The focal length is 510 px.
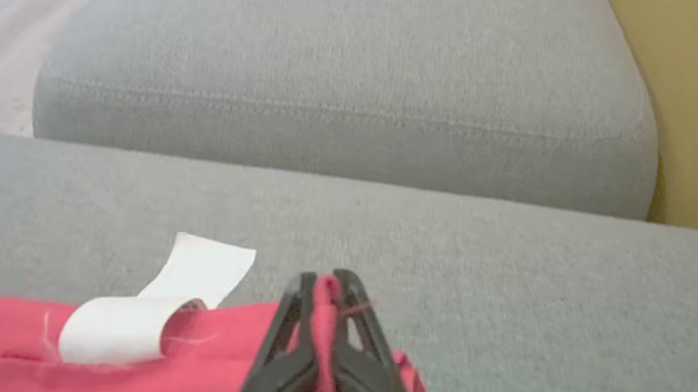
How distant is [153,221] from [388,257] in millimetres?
121

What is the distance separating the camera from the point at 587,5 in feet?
1.724

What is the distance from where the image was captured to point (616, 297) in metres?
0.238

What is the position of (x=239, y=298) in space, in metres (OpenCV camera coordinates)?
(-0.047, 0.043, 0.210)

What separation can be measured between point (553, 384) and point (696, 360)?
0.221 feet

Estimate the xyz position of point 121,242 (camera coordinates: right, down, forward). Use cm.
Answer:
(-11.0, 2.2, 23.7)

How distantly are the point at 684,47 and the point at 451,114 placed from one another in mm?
223

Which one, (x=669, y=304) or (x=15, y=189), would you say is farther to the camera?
(x=15, y=189)

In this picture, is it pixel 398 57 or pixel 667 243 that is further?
pixel 398 57

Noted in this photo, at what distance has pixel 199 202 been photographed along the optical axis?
0.273 metres

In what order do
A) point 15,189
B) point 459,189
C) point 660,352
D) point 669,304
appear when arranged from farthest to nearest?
point 459,189 > point 15,189 > point 669,304 > point 660,352

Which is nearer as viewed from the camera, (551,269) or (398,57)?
(551,269)

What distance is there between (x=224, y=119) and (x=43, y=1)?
1159mm

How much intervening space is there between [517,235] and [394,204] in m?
0.067

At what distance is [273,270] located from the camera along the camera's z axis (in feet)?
0.754

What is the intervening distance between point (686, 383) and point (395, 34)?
333 millimetres

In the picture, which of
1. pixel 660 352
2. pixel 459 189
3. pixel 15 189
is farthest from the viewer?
pixel 459 189

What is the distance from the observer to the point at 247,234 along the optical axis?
0.251 m

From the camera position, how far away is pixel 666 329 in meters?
0.224

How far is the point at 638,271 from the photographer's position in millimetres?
257

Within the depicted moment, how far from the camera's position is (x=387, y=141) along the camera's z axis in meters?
0.403

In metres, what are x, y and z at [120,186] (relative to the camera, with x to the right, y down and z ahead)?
(-0.129, -0.006, 0.280)

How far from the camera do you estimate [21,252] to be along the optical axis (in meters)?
0.226
